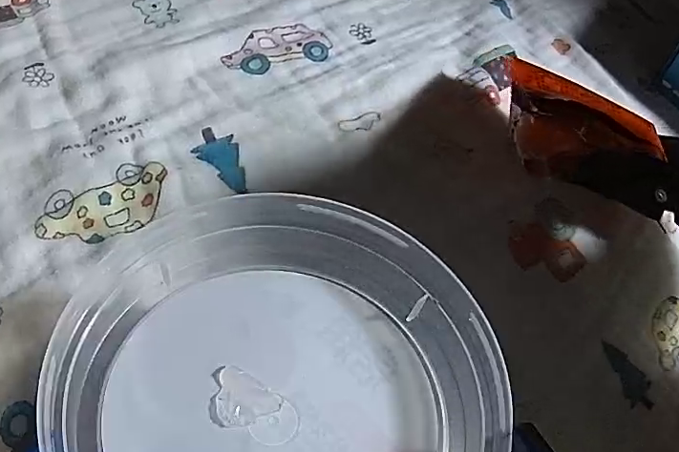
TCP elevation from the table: 0.036 metres
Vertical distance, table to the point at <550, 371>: 0.000 metres
